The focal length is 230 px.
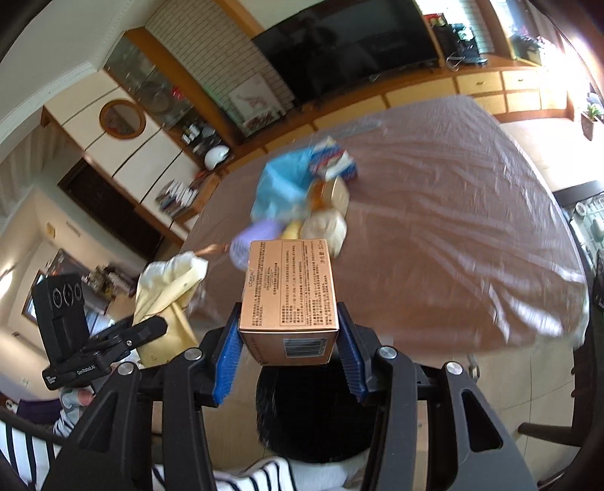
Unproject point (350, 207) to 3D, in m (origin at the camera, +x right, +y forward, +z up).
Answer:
(0.074, 0.283, 0.060)

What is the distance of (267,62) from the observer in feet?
4.837

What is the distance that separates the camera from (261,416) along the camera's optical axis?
135mm

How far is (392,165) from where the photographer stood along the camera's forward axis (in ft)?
0.932

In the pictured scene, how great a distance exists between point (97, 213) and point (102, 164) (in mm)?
1387

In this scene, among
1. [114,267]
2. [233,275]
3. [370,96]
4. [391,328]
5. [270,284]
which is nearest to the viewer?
[270,284]

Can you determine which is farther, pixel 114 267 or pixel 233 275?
pixel 114 267

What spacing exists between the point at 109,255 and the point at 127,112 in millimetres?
1972

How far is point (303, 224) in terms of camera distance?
0.891 feet

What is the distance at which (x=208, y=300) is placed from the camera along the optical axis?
0.336 metres

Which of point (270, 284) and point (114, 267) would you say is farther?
point (114, 267)

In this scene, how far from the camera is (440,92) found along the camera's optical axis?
1.054 meters

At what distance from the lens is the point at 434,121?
0.943 ft

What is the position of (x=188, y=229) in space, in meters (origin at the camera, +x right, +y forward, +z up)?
(-0.981, 2.061, 0.243)

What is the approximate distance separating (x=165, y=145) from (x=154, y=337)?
2464mm

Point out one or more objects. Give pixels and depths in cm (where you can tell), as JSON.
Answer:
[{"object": "plastic-covered table", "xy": [453, 227], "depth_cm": 18.8}, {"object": "copper carton", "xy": [289, 298], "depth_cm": 10.2}, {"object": "bin", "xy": [313, 416]}, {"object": "blue bag", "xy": [283, 181], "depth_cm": 31.3}]

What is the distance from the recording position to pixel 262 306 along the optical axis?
100 millimetres

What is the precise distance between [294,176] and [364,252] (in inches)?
6.16
